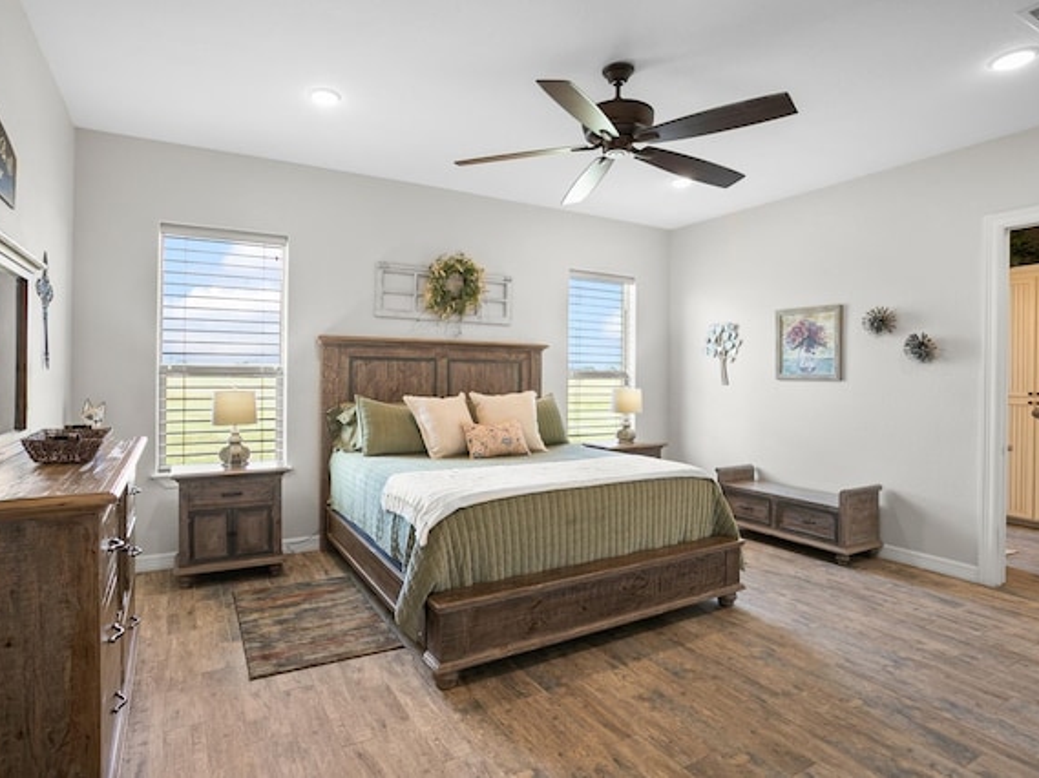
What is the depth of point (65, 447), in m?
1.877
